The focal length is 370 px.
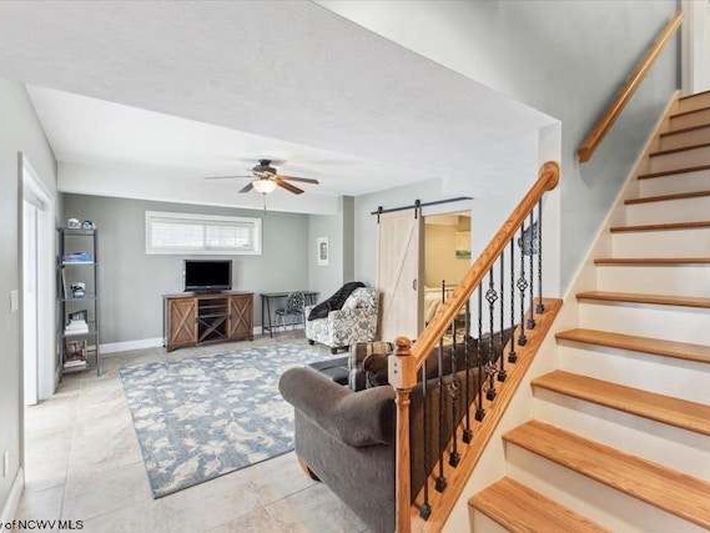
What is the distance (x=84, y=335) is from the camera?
4.83m

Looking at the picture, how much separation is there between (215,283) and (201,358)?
1.45 meters

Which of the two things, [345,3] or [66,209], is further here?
[66,209]

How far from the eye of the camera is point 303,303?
6822 millimetres

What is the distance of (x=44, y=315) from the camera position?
3.68 m

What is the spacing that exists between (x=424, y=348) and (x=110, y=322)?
5.69m

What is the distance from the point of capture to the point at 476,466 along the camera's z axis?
1.63m

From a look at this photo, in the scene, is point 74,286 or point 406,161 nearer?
point 406,161

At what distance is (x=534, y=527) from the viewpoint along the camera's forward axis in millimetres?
1447

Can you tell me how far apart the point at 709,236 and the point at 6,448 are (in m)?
3.97

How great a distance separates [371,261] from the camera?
6296mm

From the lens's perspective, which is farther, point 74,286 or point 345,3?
point 74,286

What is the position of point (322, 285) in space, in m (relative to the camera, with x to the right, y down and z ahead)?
(-0.64, 0.36, 7.13)

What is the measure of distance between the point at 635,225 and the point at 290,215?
5824mm

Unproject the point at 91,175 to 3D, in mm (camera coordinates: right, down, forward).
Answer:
(-3308, -1143, 4515)

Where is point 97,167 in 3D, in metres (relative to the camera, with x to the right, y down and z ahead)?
(-3.25, -1.24, 4.54)

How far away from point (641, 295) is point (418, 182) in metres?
3.63

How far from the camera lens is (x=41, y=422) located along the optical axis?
10.3 feet

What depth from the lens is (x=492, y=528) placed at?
62.0 inches

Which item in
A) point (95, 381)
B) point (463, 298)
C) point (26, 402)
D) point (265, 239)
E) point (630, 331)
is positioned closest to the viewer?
point (463, 298)

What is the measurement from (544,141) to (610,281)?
0.92m

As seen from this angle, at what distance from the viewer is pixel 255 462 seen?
8.40 ft

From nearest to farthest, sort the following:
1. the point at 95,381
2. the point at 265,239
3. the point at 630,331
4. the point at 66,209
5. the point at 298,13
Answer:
1. the point at 298,13
2. the point at 630,331
3. the point at 95,381
4. the point at 66,209
5. the point at 265,239
